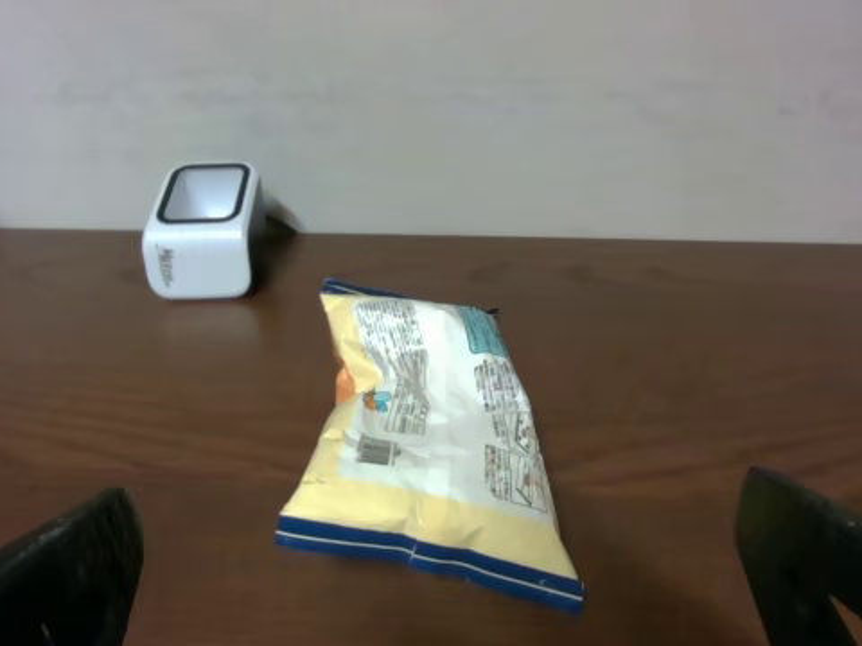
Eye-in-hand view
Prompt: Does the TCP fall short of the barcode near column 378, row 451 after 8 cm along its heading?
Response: Yes.

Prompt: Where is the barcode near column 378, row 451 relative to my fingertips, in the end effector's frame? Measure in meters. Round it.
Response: Left 0.02 m, down 0.09 m and forward 0.15 m.

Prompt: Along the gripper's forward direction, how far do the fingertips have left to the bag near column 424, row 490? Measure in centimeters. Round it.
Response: About 12 cm.

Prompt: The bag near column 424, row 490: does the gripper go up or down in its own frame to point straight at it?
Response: Down.

